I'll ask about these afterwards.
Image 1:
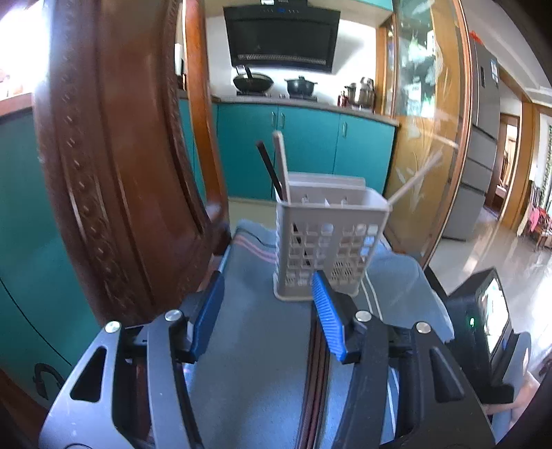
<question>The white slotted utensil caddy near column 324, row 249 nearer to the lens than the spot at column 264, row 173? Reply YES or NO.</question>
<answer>YES</answer>
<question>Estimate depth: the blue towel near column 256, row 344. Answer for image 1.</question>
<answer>The blue towel near column 256, row 344 sits about 225 mm away.</answer>
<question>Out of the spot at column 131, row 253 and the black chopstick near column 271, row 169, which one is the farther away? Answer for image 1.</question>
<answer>My answer is the black chopstick near column 271, row 169.</answer>
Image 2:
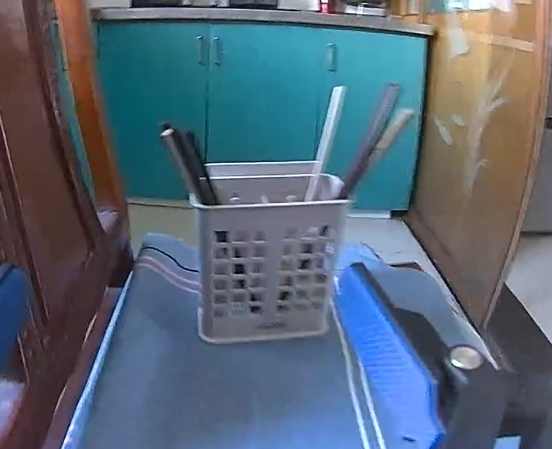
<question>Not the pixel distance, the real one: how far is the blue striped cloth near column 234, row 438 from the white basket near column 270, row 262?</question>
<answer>160 mm</answer>
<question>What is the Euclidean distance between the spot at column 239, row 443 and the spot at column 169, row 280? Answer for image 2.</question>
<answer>About 226 mm, straight-line.</answer>
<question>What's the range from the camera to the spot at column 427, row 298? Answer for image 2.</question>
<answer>Looks like 484 mm.</answer>
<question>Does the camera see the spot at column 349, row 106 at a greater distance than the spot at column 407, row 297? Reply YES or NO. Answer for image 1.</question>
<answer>YES</answer>
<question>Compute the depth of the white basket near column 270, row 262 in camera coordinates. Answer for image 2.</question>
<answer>Around 396 mm.</answer>
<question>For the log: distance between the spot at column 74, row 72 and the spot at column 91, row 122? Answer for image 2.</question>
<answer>Just about 59 mm.</answer>
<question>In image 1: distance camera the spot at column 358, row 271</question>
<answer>Roughly 279 mm.</answer>
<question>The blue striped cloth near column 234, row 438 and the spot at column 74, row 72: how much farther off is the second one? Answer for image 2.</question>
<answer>75 mm.</answer>
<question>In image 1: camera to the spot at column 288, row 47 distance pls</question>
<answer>Somewhere near 1305 mm.</answer>
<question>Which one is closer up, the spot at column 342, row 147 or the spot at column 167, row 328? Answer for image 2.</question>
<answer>The spot at column 167, row 328 is closer to the camera.</answer>
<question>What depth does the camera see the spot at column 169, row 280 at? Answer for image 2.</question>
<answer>485 mm or so.</answer>
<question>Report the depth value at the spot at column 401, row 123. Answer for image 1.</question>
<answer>Around 1166 mm.</answer>
